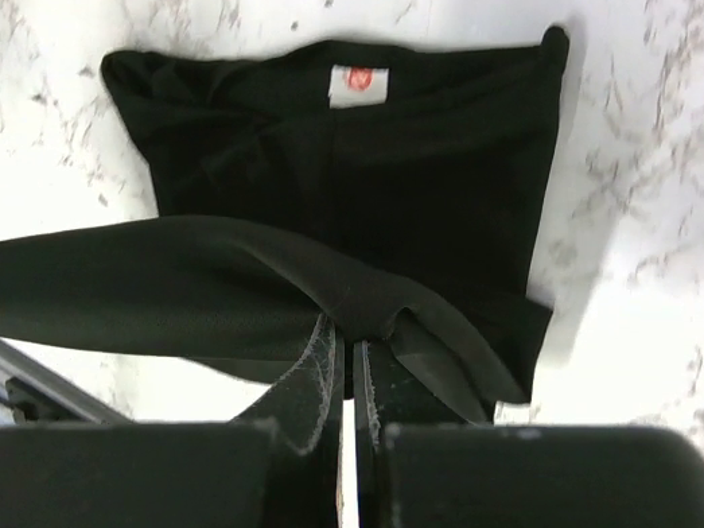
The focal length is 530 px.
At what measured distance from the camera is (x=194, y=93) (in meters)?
0.295

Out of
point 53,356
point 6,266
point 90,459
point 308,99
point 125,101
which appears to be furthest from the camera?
point 53,356

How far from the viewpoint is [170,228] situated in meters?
0.184

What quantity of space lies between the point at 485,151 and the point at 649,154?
0.064 meters

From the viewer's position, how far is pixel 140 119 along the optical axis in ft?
1.020

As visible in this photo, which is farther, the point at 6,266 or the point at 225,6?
the point at 225,6

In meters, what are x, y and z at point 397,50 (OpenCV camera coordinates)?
(0.021, -0.097, 0.235)

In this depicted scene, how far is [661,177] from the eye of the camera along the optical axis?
0.671 ft

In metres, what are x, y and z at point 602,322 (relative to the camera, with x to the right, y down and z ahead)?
(0.114, 0.026, 0.237)

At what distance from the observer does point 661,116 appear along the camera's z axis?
197 mm

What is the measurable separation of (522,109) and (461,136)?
29 millimetres

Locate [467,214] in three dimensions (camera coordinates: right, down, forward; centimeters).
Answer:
(5.4, -2.3, 24.4)

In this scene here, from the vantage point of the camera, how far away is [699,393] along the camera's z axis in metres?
0.227

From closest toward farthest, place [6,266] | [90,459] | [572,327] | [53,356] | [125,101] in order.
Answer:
[90,459] < [6,266] < [572,327] < [125,101] < [53,356]

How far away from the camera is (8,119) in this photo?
0.416m

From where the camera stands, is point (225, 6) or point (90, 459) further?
point (225, 6)

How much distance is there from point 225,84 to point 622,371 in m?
0.248

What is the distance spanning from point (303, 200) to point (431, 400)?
0.679ft

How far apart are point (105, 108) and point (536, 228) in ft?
0.951

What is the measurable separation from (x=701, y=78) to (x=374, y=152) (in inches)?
5.29

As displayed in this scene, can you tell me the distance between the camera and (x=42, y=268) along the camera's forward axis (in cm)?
21.2

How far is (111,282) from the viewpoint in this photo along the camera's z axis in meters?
0.195

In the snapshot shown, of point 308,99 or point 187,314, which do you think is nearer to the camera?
point 187,314
